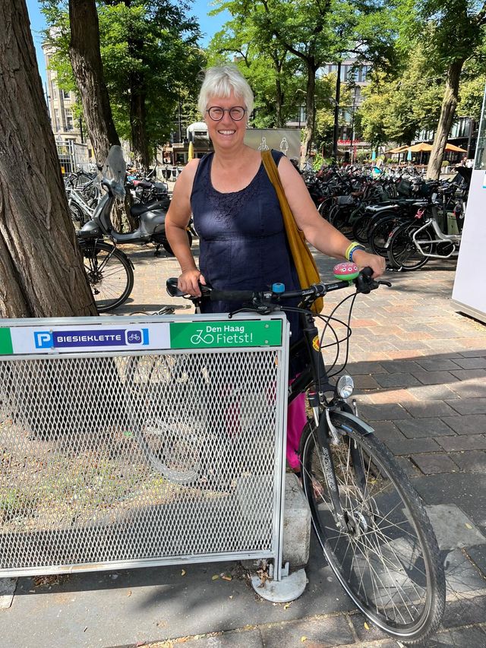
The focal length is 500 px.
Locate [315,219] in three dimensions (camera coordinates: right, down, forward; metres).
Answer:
(0.33, -0.47, 2.25)

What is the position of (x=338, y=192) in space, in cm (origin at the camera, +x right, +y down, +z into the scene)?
(237, -326, 1241)

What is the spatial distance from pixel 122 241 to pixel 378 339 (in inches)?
148

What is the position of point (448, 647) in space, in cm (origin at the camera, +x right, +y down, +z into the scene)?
(76, 120, 186)

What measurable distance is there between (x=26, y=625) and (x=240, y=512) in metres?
0.95

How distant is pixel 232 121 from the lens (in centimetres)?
211

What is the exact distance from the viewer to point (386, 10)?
1995cm

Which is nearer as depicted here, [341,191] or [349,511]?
[349,511]

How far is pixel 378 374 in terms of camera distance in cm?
420

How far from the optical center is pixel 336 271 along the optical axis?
1817 mm

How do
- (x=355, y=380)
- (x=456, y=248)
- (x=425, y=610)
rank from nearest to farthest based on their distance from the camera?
(x=425, y=610)
(x=355, y=380)
(x=456, y=248)

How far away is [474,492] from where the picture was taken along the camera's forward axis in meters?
2.75

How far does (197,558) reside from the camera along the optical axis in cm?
204

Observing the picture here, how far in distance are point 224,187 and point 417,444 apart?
81.4 inches

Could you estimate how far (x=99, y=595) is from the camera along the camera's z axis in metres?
2.12

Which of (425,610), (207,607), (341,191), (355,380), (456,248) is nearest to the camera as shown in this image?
(425,610)

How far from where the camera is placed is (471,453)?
311 cm

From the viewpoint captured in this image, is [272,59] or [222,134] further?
[272,59]

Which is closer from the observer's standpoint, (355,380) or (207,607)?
(207,607)

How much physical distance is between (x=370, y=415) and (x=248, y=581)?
168cm

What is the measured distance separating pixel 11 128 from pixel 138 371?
1.46 meters

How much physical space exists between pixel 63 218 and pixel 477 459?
278cm

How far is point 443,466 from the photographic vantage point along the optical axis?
9.75ft
